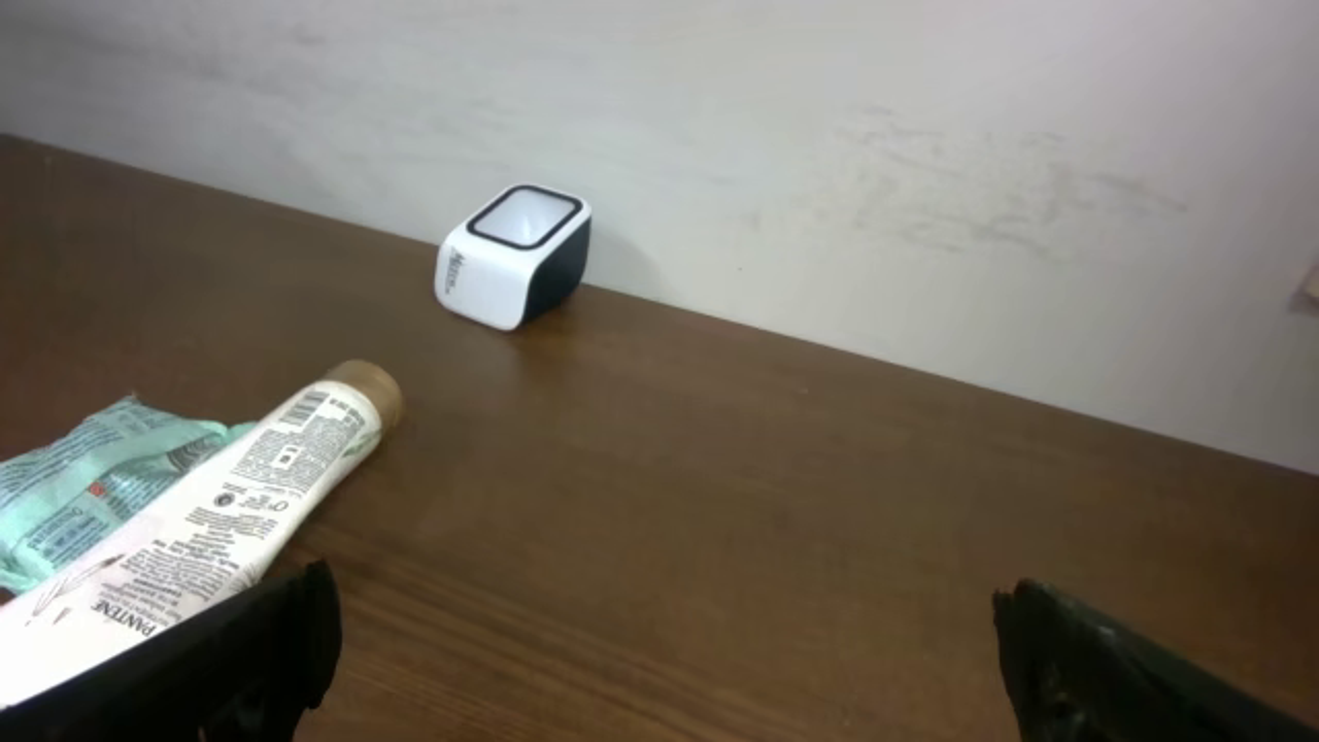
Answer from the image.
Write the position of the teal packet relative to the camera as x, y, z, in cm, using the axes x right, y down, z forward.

(-23.5, 4.7, 27.0)

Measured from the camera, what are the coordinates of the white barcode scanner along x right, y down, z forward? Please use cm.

(-11.3, -8.0, 52.6)

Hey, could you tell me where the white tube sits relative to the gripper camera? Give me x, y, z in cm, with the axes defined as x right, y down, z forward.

(-18.4, 7.2, 26.6)

